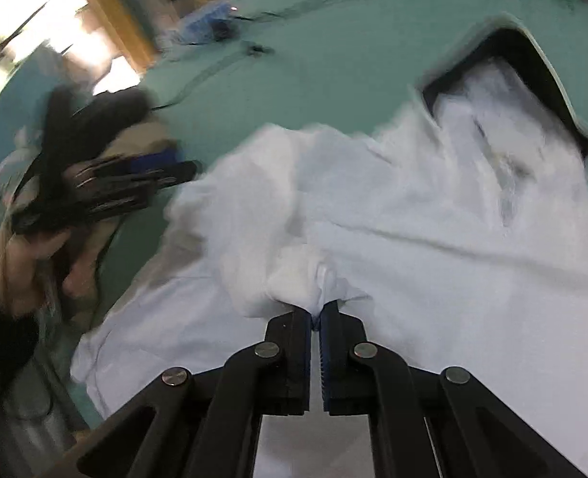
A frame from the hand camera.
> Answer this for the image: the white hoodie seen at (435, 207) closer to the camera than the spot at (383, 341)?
No.
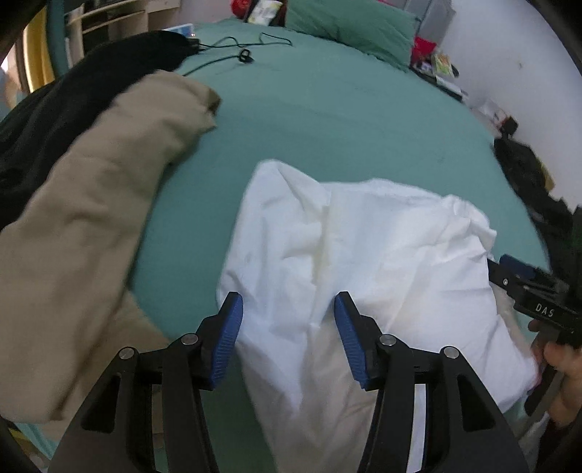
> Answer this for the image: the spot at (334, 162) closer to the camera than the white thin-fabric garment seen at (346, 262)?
No.
